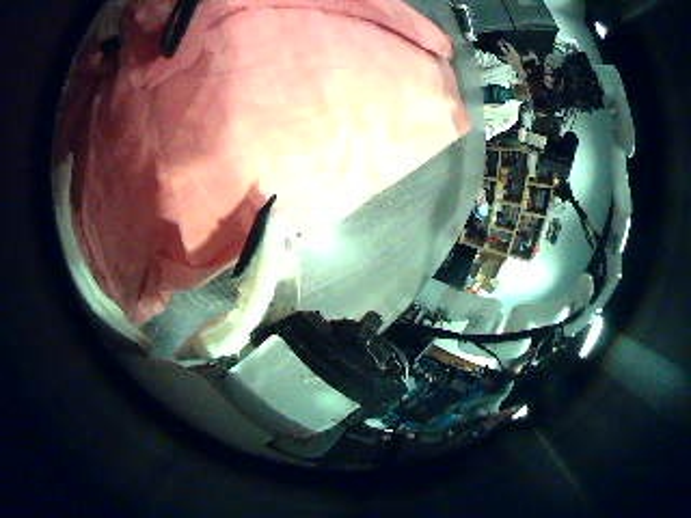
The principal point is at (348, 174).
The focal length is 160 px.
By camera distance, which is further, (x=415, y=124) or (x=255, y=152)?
(x=415, y=124)

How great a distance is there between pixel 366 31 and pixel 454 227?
1.529 feet

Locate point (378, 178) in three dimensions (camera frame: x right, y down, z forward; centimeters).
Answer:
(2.8, 0.3, 14.6)

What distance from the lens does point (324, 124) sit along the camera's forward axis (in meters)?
0.11

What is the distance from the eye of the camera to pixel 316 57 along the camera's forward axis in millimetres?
94

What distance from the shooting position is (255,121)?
0.08 meters

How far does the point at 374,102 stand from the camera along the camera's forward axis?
0.440 feet

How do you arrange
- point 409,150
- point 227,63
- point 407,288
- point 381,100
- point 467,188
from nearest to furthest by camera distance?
point 227,63, point 381,100, point 409,150, point 407,288, point 467,188

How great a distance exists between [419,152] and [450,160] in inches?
6.03

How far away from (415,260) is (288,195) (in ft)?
0.83

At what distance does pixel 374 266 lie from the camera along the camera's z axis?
0.18 metres

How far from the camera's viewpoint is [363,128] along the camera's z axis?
12.9 centimetres

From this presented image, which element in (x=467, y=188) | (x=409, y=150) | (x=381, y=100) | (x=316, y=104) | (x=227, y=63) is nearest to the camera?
(x=227, y=63)

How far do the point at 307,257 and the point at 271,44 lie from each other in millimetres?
154

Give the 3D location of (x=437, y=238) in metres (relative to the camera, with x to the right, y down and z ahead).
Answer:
(0.186, 0.133, 0.301)

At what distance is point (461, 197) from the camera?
379mm

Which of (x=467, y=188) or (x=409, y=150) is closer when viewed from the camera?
(x=409, y=150)

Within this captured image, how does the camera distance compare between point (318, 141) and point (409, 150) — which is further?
point (409, 150)

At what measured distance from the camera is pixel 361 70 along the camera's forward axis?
4.76 inches

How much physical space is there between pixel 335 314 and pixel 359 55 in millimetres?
263

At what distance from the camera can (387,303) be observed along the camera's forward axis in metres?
0.22

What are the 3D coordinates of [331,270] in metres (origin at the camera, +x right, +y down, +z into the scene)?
(-0.016, 0.091, 0.140)

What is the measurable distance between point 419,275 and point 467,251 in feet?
8.34
